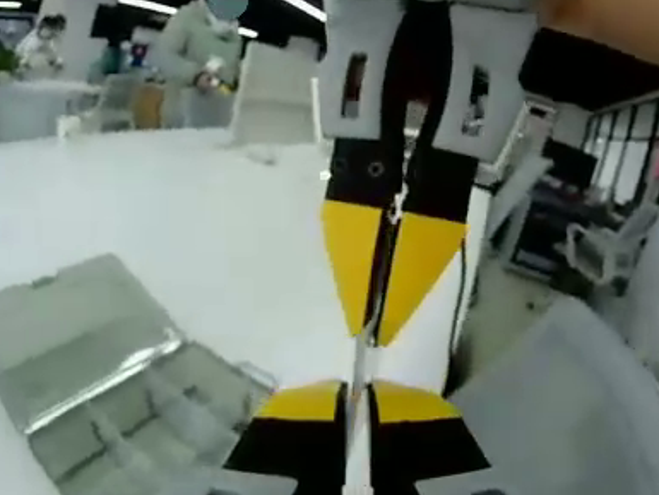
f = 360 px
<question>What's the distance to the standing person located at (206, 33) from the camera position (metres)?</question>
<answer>1.253</answer>
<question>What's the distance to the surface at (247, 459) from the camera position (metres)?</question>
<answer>0.067</answer>
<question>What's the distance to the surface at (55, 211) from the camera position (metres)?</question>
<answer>0.475</answer>
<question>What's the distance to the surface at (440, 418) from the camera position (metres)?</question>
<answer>0.082</answer>
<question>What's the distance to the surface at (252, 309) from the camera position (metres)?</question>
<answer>0.408</answer>
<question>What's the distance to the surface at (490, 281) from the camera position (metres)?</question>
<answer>2.477</answer>
